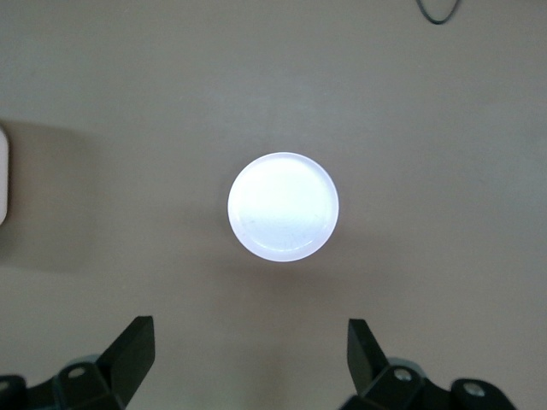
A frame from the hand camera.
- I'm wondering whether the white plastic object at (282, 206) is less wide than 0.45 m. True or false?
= True.
